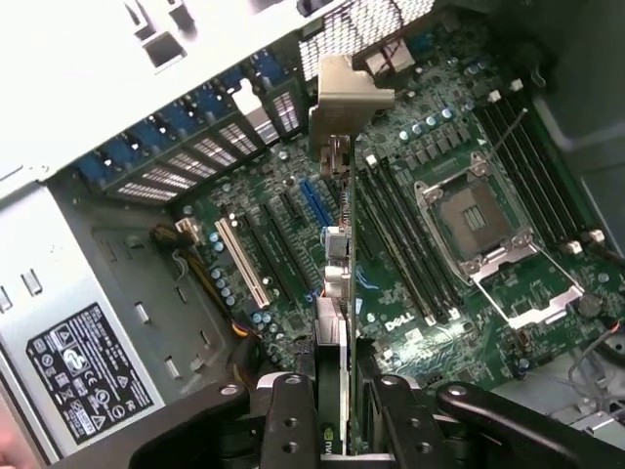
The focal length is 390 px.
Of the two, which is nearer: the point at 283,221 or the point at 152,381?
the point at 152,381

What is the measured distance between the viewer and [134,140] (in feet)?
0.772

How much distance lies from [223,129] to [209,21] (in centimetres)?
17.5

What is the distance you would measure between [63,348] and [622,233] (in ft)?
1.340

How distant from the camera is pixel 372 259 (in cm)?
33.9

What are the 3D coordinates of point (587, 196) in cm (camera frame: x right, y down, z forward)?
(23.6, -3.6, 32.5)

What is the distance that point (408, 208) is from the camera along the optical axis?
0.335 meters

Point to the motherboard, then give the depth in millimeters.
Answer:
(458, 293), 337 millimeters

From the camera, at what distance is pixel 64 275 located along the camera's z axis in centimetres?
20.8

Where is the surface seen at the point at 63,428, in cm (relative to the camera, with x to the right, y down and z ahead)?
(-13.6, 10.4, 20.9)

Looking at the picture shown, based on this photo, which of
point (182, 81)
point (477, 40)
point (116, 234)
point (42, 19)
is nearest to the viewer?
point (182, 81)

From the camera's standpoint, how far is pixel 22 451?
0.689 feet

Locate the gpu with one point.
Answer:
(337,274)

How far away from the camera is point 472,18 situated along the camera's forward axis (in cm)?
33.1

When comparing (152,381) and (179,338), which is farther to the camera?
(179,338)

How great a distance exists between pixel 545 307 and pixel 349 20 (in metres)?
0.284

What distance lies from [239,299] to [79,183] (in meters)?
0.163

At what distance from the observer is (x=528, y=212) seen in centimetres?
33.2

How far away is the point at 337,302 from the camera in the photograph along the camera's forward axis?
0.153 m
